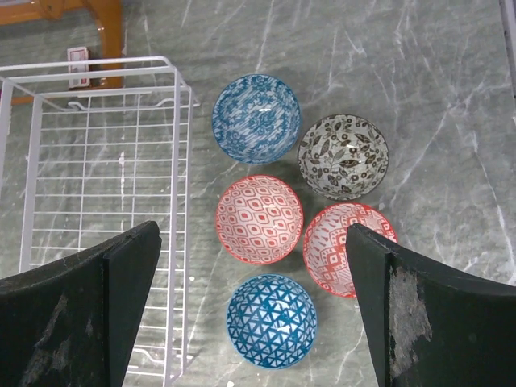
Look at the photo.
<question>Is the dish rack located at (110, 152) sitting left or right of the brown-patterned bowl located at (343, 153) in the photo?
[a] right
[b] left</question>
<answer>b</answer>
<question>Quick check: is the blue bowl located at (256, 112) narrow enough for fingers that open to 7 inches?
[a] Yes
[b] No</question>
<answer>a</answer>
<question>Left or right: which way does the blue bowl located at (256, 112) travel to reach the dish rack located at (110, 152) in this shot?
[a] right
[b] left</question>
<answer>b</answer>
